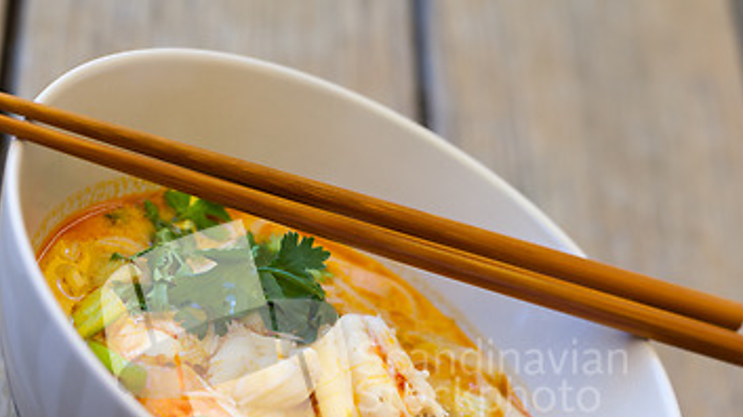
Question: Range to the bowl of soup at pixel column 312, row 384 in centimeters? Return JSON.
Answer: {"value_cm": 43.9}

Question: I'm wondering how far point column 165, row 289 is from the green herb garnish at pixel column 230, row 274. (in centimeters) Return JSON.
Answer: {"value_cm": 1.8}

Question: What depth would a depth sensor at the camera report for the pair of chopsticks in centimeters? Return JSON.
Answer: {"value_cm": 44.8}

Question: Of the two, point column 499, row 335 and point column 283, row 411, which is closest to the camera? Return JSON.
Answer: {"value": "point column 283, row 411"}

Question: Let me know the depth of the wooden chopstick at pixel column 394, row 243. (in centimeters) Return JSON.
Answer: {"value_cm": 44.4}

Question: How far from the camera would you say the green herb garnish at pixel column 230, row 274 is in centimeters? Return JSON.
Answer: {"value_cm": 45.3}

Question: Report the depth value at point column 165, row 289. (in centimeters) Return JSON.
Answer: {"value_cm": 44.8}

